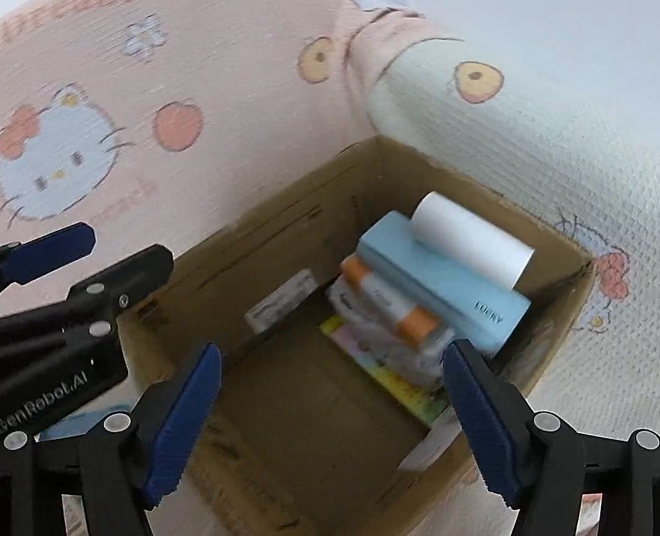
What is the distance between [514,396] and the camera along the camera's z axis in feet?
0.29

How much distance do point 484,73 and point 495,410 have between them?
340 millimetres

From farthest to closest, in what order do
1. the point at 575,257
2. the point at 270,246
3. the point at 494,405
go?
1. the point at 270,246
2. the point at 575,257
3. the point at 494,405

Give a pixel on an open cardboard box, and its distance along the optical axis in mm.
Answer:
(228, 258), 330 mm

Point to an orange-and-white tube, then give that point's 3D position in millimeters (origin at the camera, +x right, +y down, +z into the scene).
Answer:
(387, 299), at (49, 27, 321)

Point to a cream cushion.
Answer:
(608,196)

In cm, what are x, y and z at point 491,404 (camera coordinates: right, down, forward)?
(4.0, 3.5, 8.6)

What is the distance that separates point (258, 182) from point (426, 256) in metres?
0.28

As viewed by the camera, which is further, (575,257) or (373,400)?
(373,400)

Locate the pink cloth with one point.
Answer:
(79,71)

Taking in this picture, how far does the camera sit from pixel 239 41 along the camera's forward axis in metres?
0.41

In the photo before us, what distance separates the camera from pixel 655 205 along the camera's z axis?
0.21 meters

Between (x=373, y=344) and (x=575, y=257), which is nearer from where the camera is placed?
(x=575, y=257)

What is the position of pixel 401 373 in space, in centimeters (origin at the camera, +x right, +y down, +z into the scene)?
(6.8, 10.0, 34.9)

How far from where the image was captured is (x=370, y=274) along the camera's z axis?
1.092 feet

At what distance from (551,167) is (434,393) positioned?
0.23 m

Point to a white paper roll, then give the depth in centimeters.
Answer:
[474,236], 27.8 centimeters

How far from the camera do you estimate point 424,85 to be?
1.164 ft

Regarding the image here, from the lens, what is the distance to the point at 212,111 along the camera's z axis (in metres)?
0.45

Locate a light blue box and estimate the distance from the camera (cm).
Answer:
[446,286], 29.1 cm

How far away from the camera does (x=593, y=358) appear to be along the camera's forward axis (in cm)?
30.3

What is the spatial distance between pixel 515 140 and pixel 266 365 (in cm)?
33.3

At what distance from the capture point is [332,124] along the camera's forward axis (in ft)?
1.60
